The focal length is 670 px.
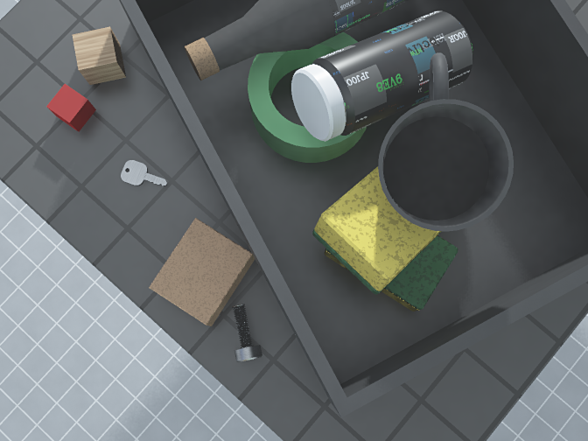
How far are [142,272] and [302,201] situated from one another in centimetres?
15.7

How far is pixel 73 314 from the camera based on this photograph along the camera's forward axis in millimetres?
1339

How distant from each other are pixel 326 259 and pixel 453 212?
128 millimetres

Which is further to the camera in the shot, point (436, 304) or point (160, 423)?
point (160, 423)

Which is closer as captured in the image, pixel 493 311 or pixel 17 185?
pixel 493 311

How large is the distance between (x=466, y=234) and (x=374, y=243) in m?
0.130

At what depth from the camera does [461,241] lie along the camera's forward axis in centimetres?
59.8

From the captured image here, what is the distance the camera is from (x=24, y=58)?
631 mm

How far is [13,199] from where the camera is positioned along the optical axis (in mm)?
1381

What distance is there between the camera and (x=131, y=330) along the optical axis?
133.4 centimetres

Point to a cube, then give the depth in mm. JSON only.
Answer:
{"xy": [99, 55], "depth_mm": 594}

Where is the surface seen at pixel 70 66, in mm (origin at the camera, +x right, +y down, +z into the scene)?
(-212, -147, 629)

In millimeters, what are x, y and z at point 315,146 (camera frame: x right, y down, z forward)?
(18, -62, 563)

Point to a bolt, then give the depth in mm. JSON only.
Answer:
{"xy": [245, 338], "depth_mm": 569}

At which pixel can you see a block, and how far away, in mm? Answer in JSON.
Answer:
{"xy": [71, 108], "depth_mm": 594}

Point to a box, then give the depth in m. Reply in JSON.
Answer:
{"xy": [202, 272], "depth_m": 0.555}

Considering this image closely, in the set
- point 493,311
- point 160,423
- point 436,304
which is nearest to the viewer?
point 493,311

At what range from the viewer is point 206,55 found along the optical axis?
1.735ft

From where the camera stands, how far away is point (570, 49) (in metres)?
0.520

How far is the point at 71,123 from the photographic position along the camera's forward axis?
595 mm

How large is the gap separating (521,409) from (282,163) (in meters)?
0.935
